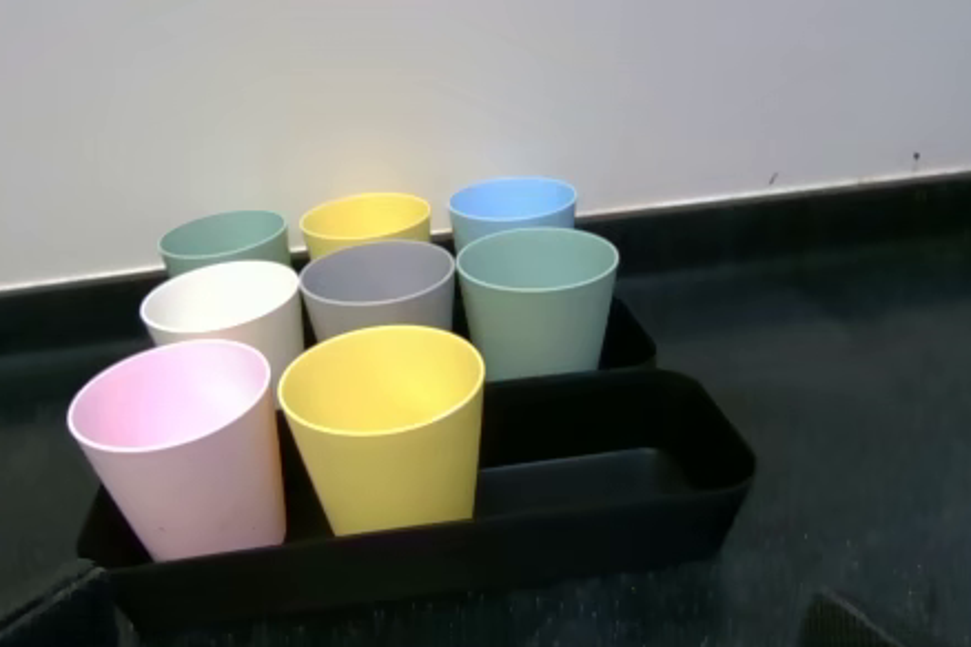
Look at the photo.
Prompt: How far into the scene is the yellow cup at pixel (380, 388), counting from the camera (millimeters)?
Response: It's roughly 300 millimeters from the lens.

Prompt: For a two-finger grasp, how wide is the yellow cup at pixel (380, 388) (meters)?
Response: It's about 0.065 meters across.

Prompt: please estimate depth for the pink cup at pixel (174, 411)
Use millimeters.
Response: 298 millimeters or so.

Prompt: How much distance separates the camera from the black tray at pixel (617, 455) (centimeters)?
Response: Maybe 34.4 centimeters.

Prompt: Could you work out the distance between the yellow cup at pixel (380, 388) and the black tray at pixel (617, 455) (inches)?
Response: Around 4.9 inches, point to point.

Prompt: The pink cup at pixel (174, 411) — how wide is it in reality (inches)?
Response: Approximately 2.5 inches.

